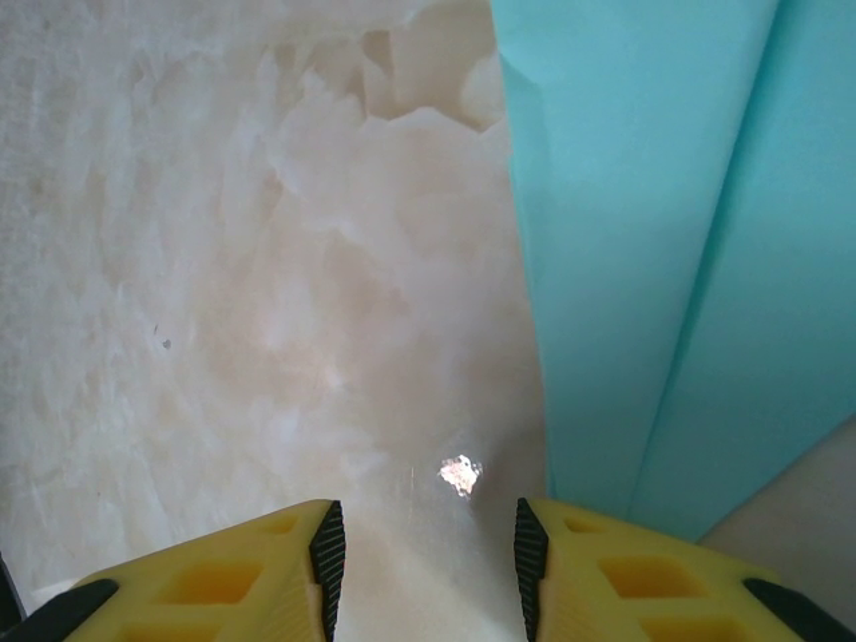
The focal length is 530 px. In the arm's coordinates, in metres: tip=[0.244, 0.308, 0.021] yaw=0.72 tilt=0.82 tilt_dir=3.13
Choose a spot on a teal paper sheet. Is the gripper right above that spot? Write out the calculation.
Teal paper sheet: pixel (685, 130)
Spot straight below the gripper: (474, 508)
Error right in the image ≈ 0.040 m
Error up in the image ≈ 0.066 m
Image right, in the arm's axes = (cos(yaw), sin(yaw)) = (cos(0.72), sin(0.72)) = (0.752, 0.659)
Image up, in the arm's axes = (-sin(yaw), cos(yaw)) = (-0.659, 0.752)
Move = error right × image right + error up × image up = 0.040 × (0.752, 0.659) + 0.066 × (-0.659, 0.752) = (-0.013, 0.076) m
Goal = tip + move = (0.244, 0.308) + (-0.013, 0.076) = (0.231, 0.384) m
Length of the move = √((-0.013)² + 0.076²) = 0.077 m
Lined up (within 0.02 m)? 0.077 ≥ 0.02, so no
